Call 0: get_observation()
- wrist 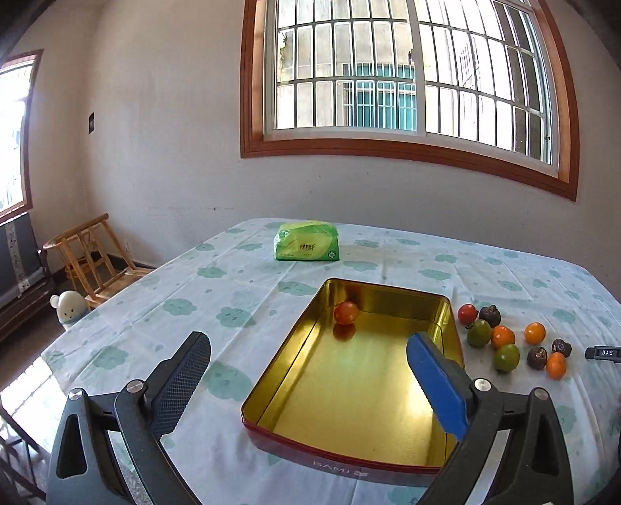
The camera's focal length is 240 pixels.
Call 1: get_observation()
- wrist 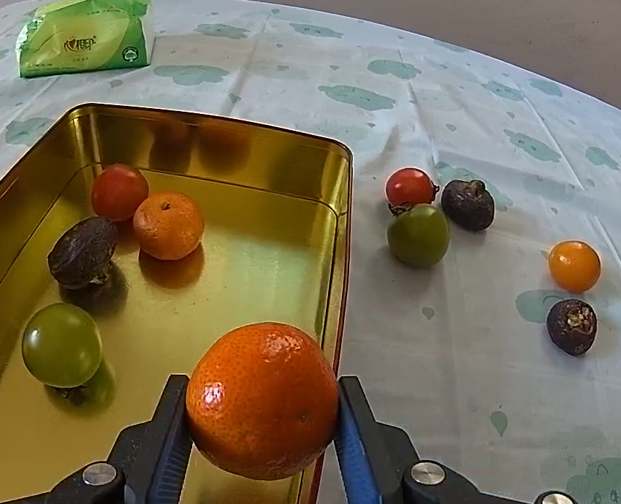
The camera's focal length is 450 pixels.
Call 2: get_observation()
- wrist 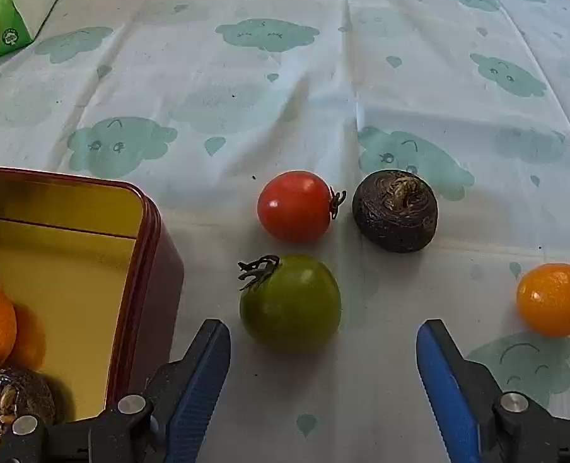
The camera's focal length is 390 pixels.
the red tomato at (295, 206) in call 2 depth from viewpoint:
15.6 centimetres
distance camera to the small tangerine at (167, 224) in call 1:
21.7 centimetres
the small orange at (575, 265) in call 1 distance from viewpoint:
26.0 centimetres
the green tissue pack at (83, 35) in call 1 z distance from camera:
35.1 centimetres
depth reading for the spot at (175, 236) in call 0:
134.6 centimetres
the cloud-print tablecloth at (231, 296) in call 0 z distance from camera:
38.2 centimetres
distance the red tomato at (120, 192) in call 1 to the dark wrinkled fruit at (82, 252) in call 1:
5.2 centimetres
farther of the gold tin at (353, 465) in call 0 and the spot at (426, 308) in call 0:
The spot at (426, 308) in call 0
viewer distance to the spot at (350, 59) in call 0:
89.4 centimetres
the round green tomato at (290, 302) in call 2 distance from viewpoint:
12.9 centimetres
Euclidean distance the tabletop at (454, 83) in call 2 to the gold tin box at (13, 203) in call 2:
27.1 centimetres
